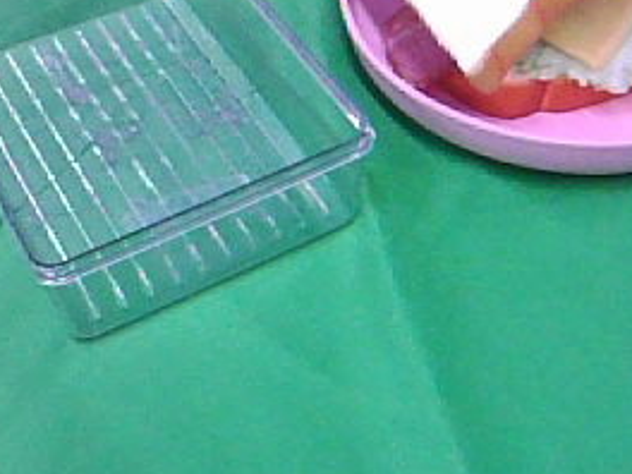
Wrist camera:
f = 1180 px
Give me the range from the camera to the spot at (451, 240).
46.5 cm

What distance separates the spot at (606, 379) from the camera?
42.0 cm

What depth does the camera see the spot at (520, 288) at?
44.8 cm

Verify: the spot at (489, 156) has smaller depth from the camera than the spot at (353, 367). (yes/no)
No

